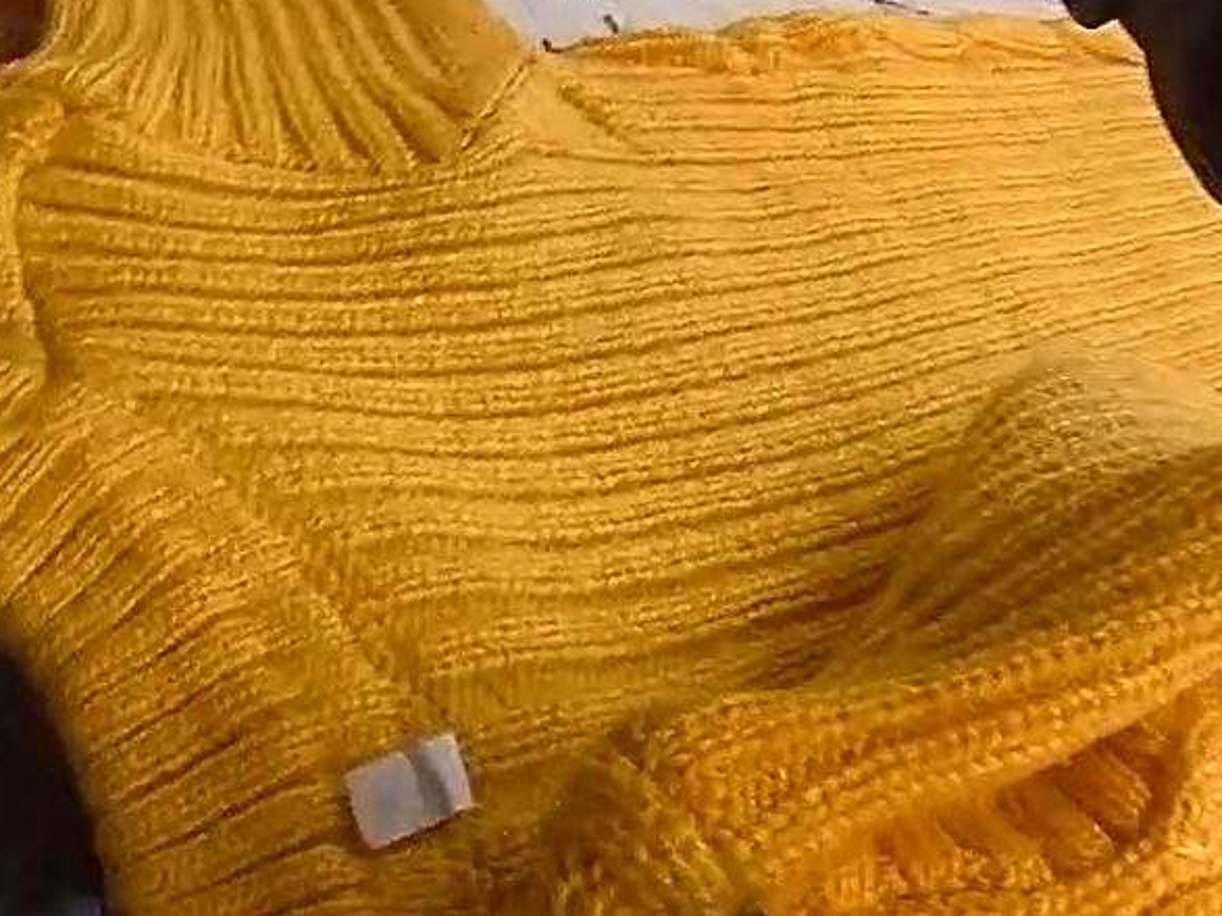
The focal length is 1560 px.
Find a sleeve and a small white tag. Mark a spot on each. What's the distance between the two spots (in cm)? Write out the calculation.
Sleeve: pixel (1093, 571), depth ≈ 16.2 cm
Small white tag: pixel (411, 794), depth ≈ 16.1 cm
Difference across the image ≈ 8.0 cm
Depth difference = 16.2 − 16.1 = 0.1 cm
Straight-line distance = √(difference across the image² + depth difference²) = √(8.0² + 0.1²) = 8.0 cm
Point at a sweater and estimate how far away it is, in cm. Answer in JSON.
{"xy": [511, 384], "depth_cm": 23.4}
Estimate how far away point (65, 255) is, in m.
0.23
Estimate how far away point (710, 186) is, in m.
0.28
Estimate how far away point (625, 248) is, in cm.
25.7
